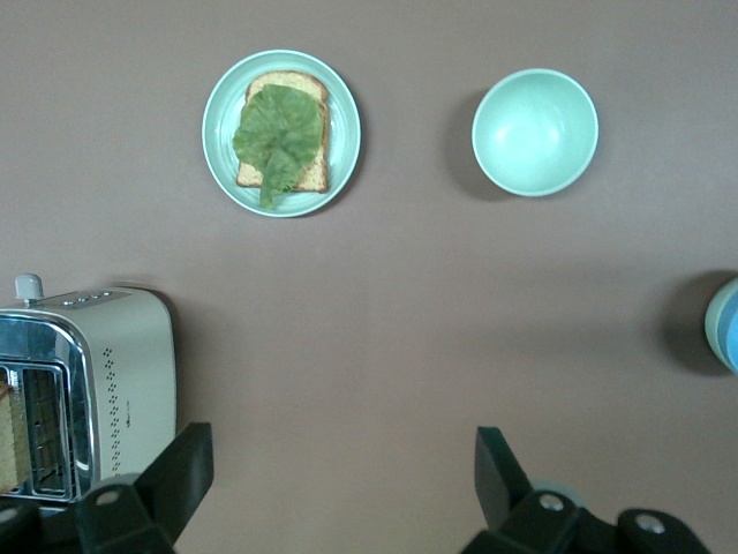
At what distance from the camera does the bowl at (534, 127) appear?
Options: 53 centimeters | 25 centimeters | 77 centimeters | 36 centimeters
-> 53 centimeters
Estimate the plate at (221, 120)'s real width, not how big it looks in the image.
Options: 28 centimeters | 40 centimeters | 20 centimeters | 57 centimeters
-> 20 centimeters
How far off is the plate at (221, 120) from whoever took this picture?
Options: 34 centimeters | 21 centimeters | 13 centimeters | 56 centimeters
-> 56 centimeters
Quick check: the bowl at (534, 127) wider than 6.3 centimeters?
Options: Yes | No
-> Yes
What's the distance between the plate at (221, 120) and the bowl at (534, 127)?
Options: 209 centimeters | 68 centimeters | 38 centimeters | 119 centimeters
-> 38 centimeters
